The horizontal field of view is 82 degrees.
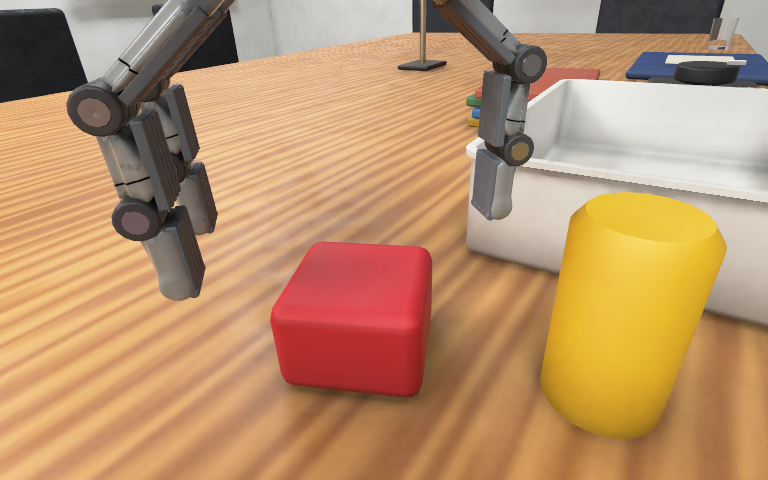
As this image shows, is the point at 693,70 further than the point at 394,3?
No

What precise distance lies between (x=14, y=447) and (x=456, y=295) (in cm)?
23.8

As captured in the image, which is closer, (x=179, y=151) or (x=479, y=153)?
(x=179, y=151)

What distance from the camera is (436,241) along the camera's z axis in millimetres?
350

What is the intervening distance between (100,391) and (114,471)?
0.054m

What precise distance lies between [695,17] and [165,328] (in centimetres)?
241.6

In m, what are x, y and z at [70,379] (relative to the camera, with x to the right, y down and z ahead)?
(-0.166, 0.074, 0.234)

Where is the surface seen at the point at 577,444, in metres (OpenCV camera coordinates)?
(0.083, 0.088, 0.190)

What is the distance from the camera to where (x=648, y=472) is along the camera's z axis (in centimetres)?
17.8

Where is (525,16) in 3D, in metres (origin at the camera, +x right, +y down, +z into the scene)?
(1.161, -1.834, 3.611)

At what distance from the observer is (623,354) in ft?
0.559

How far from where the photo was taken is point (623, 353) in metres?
0.170

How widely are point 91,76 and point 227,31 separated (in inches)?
68.39

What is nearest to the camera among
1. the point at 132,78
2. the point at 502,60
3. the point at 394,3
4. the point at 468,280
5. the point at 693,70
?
the point at 132,78

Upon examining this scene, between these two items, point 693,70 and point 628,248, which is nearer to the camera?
point 628,248

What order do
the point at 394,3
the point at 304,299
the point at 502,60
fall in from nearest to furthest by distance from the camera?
1. the point at 502,60
2. the point at 304,299
3. the point at 394,3

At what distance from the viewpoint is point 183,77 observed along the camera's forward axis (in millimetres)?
1192

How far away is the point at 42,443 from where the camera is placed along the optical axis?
0.200m

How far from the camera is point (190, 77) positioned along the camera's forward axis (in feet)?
3.894

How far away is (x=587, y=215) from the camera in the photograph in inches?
6.73

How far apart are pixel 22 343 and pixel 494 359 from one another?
0.899ft

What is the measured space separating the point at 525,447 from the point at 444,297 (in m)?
0.111

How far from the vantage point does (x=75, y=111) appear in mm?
127
